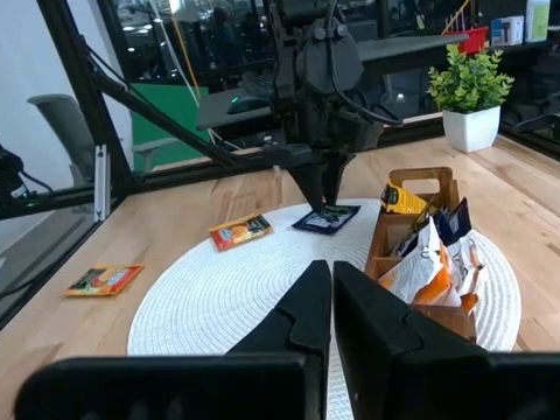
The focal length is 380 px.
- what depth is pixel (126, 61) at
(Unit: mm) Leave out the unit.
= 3782
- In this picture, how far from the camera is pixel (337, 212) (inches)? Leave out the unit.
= 20.2
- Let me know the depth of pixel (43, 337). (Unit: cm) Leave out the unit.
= 39.6
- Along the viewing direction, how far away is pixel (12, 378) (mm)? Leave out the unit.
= 351
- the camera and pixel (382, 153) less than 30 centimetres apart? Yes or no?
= no
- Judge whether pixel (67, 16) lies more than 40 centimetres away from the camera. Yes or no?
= yes
